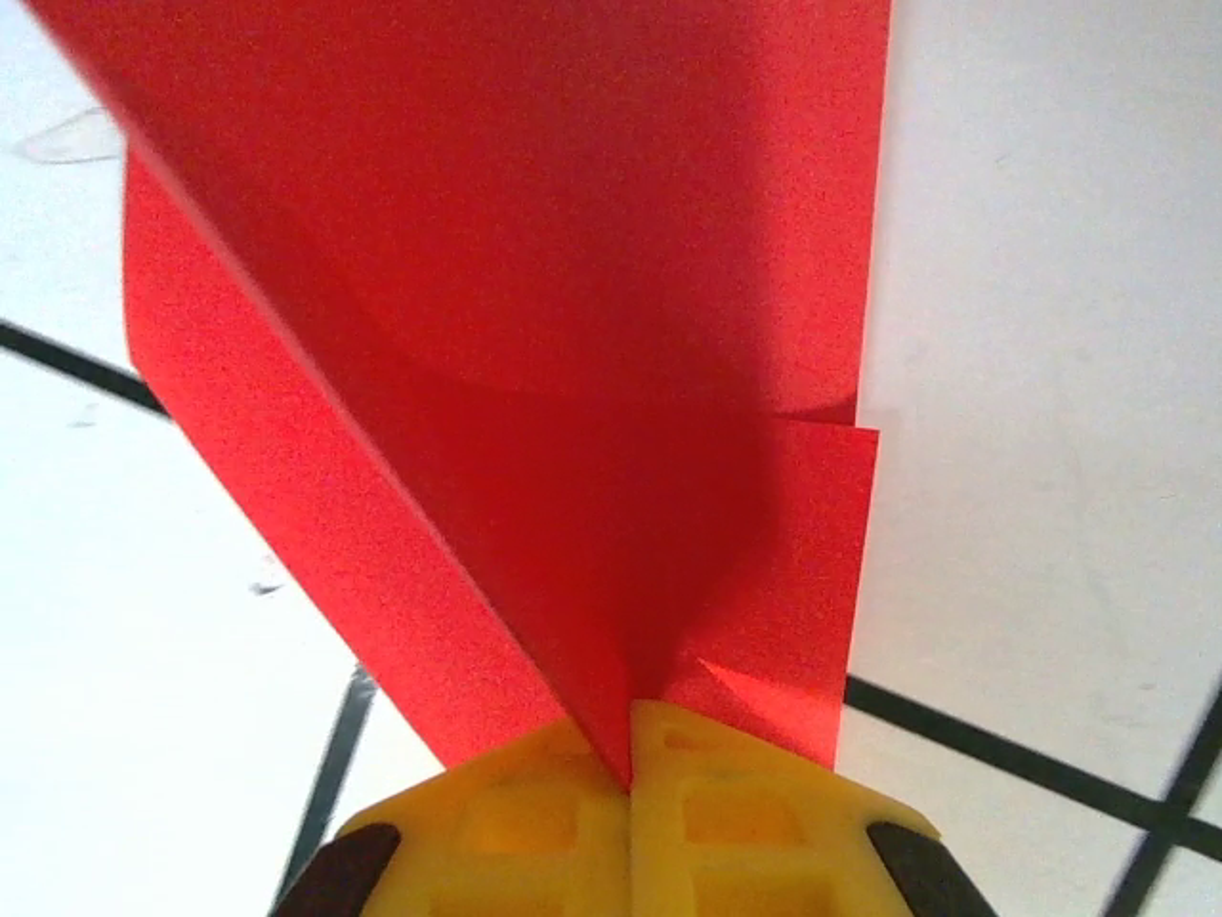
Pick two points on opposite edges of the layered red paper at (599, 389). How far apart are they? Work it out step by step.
Real span: about 9.4 cm
Endpoints: (155, 389), (854, 389)
Apparent span = 854 - 155 = 699 px
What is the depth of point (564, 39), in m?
0.086
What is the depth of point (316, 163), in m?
0.092
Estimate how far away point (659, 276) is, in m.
0.088
